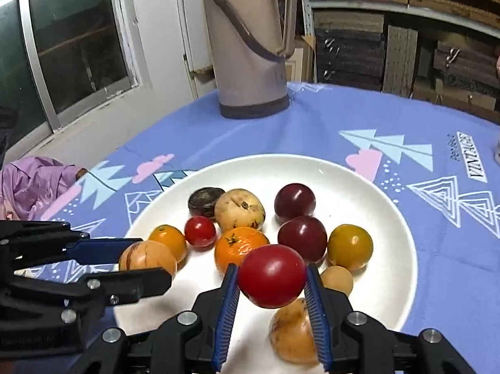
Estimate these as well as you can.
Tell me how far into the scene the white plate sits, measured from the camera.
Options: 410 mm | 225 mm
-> 225 mm
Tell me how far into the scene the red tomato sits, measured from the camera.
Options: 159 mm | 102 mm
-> 102 mm
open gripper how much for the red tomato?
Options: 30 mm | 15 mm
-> 30 mm
